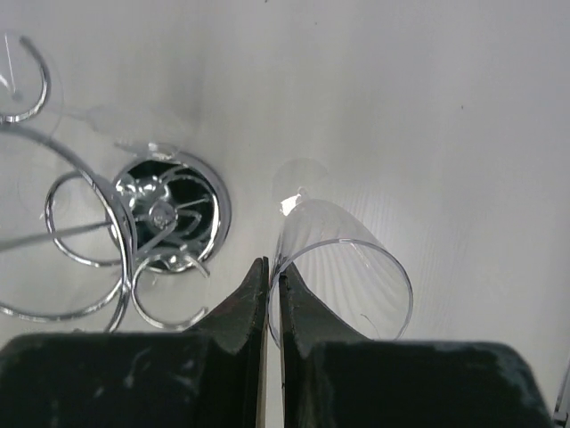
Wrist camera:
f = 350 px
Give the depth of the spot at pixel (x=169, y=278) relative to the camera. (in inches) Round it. 17 in
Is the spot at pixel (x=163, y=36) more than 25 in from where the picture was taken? no
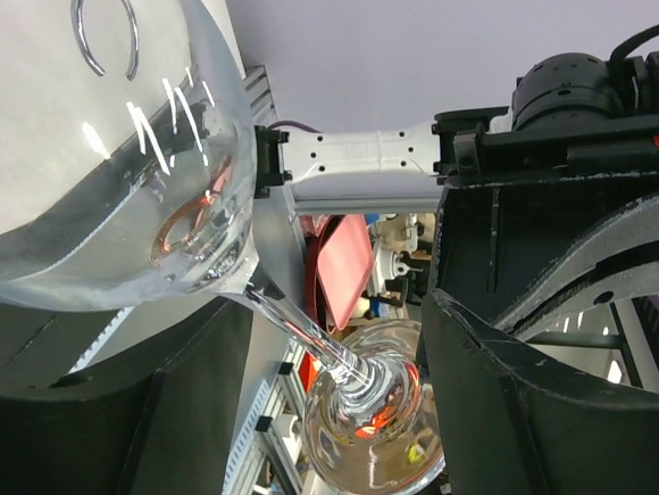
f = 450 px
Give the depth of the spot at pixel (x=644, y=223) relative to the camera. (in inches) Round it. 6 in
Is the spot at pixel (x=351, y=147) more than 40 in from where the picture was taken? no
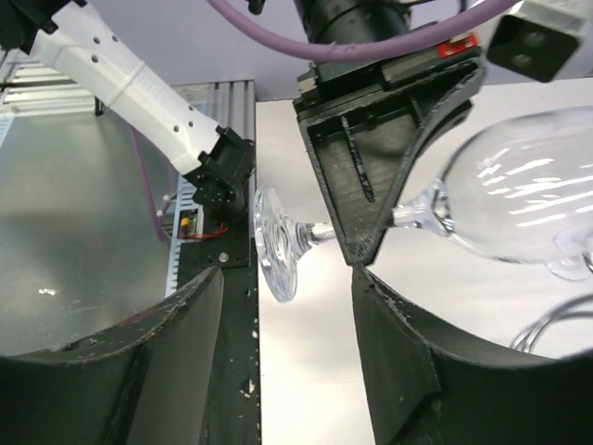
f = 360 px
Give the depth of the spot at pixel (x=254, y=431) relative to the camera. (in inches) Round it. 17 in
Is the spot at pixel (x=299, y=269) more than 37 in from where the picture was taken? no
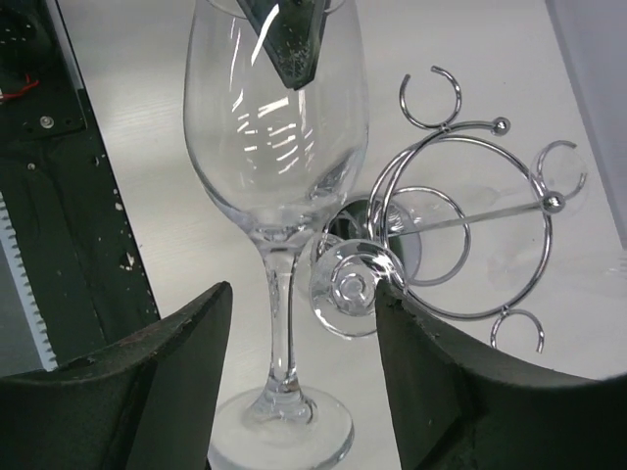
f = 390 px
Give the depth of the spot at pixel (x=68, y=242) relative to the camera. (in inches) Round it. 17 in
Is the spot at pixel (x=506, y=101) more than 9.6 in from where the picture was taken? yes
